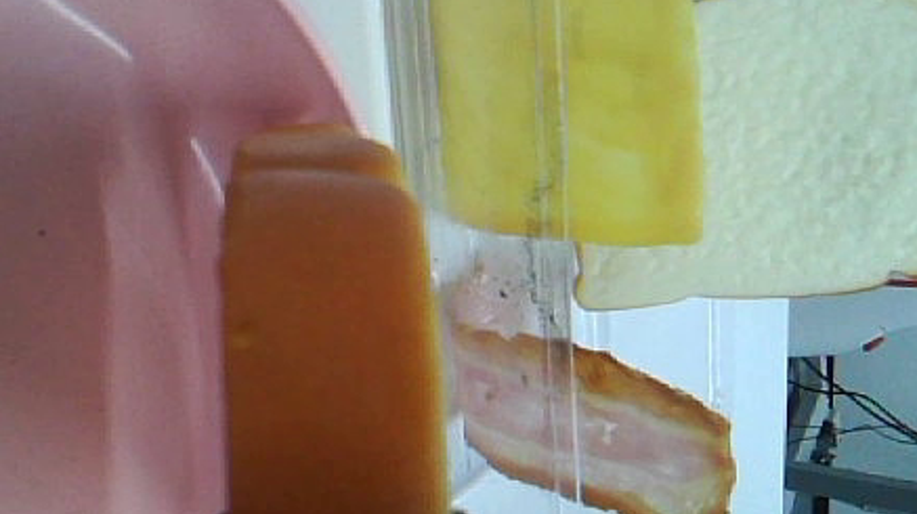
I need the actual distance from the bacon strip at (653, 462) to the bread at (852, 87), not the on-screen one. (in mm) About 148mm.
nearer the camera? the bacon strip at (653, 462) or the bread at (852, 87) The closer one is the bacon strip.
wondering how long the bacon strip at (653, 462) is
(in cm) About 8.4cm, I think.
